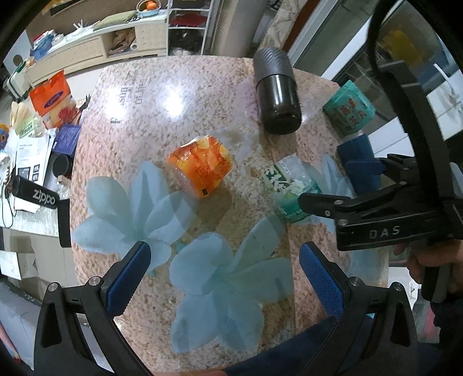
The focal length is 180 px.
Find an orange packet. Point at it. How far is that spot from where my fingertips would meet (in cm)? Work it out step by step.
Where the fingertips would meet: at (227, 238), depth ≈ 13.1 cm
Orange packet: at (201, 162), depth ≈ 18.1 cm
Forward = object depth − fingertip depth = 18.1 − 13.1 = 5.0 cm
Right of the fingertips ≈ -2.7 cm
Down from the fingertips ≈ -6.6 cm
Straight-line distance = √(forward² + right² + down²) = √(5.0² + (-2.7)² + (-6.6)²) = 8.7 cm
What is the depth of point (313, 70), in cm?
128.3
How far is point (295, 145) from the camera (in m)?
0.294
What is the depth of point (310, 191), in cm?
20.2
